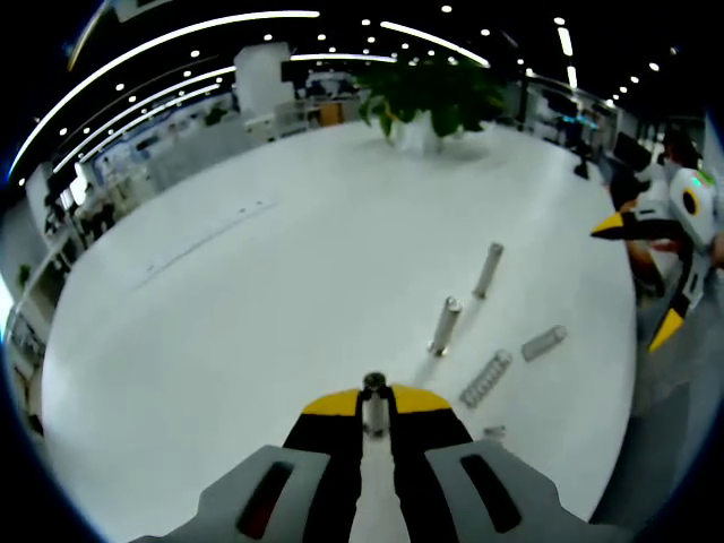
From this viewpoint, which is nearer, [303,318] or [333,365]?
[333,365]

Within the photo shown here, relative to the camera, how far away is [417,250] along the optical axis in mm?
272

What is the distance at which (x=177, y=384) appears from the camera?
0.504 feet

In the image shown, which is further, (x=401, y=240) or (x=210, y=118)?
(x=210, y=118)

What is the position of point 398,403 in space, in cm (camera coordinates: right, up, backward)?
(1.2, -5.1, -8.7)

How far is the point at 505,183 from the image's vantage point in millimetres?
430

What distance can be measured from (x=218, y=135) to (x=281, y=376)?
0.940m

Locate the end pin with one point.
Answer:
(373, 411)

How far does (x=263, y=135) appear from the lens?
2165 millimetres

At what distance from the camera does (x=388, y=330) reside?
19.8cm

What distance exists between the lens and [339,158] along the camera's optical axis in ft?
1.783

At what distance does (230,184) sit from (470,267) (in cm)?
55.9

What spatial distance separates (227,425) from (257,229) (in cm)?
27.3

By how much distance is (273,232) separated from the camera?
1.032 ft

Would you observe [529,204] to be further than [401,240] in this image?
Yes

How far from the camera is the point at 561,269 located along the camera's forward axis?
0.240m

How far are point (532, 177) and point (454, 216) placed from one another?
385 mm

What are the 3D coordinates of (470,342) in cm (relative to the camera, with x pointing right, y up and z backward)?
(8.5, -5.5, -18.5)
